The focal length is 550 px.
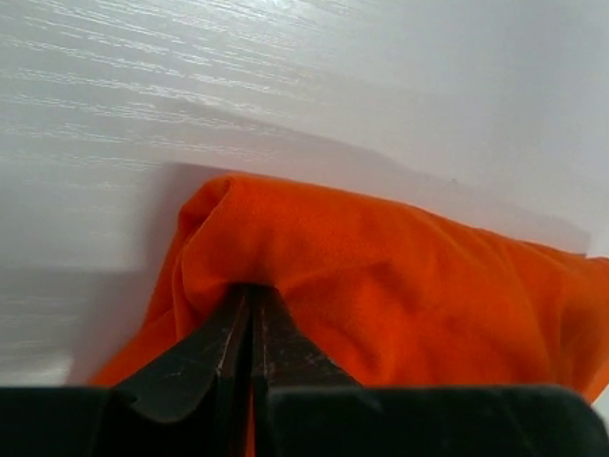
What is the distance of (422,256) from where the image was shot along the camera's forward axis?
181 mm

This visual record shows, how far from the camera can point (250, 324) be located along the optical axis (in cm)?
11.3

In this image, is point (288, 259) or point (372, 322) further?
point (372, 322)

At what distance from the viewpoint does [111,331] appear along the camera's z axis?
0.135m

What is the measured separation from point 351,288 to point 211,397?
9.9cm

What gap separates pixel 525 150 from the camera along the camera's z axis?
0.199 meters

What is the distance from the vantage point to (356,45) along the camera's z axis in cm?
14.2

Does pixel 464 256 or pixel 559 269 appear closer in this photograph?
pixel 464 256

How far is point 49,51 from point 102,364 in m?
0.077

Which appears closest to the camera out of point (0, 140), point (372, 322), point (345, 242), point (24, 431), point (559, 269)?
point (24, 431)

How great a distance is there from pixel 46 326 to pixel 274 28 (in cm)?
8.8

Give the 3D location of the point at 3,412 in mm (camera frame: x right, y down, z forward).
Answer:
(-18, 11, 32)

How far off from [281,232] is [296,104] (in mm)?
33

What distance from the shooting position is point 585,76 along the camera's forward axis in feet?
0.660

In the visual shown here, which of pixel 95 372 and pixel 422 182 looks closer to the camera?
pixel 95 372

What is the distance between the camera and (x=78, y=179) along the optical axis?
116mm

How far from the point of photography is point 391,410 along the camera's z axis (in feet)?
0.108

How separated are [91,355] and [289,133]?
0.076m

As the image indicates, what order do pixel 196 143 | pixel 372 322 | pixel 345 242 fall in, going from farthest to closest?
pixel 372 322 → pixel 345 242 → pixel 196 143

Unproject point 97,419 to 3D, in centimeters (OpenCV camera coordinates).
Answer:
(-1.3, 1.2, 3.2)

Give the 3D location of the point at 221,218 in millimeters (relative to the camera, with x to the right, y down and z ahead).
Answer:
(-20, -2, 133)

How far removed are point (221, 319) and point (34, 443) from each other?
8.2 centimetres

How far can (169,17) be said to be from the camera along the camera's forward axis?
0.374 ft
